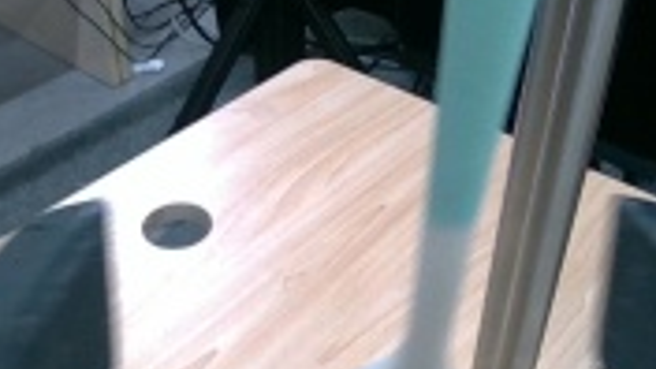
Question: What's the z-distance of the spot at pixel (x=54, y=139) from the camera?
Answer: It's 176.2 cm away.

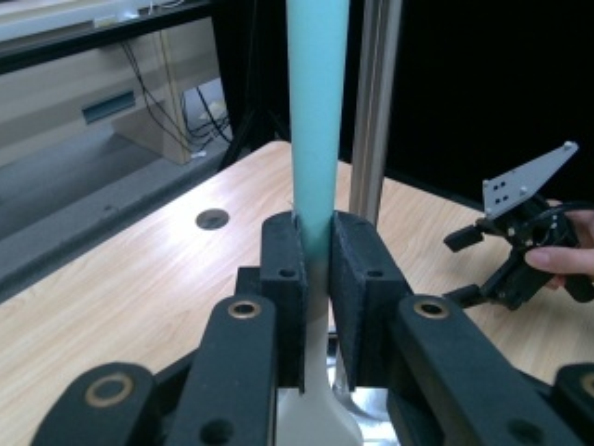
Question: What's the z-distance of the spot at pixel (x=116, y=266) from the camera?
Answer: It's 52.0 cm away.

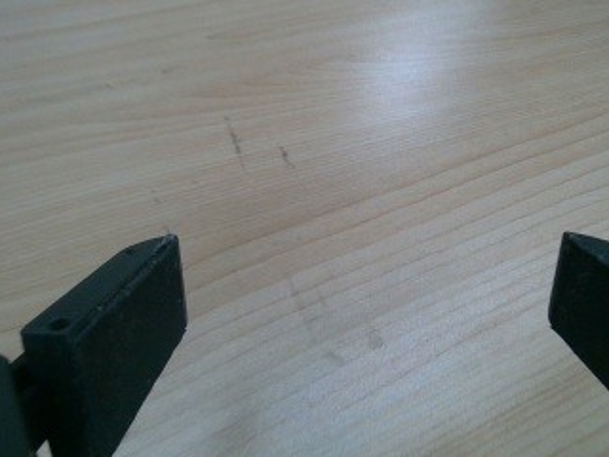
Question: What's the z-distance of the spot at pixel (x=356, y=381) from the camera?
Answer: It's 14.4 cm away.

